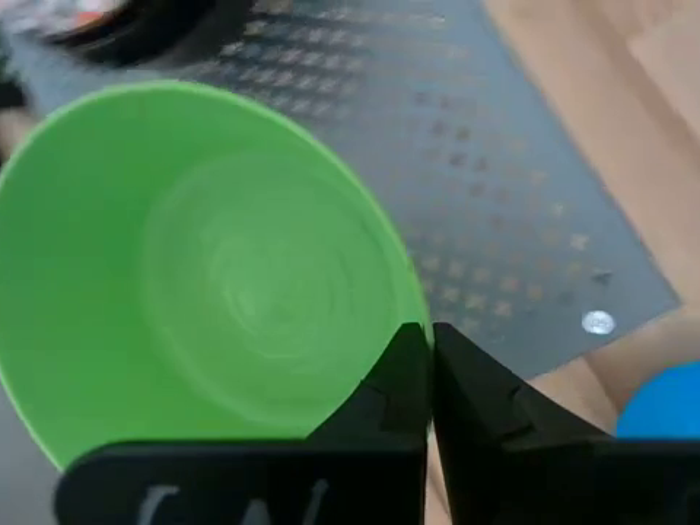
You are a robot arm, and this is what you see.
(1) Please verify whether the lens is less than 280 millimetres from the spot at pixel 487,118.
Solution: Yes.
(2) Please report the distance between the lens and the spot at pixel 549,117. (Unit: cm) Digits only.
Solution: 18.5
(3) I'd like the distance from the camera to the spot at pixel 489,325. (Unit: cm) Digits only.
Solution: 19.4
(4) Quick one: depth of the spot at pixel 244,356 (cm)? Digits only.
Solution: 15.8
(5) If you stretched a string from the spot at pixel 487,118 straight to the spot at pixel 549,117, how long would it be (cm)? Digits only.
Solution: 2.5
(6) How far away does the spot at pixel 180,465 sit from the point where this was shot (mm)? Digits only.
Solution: 35
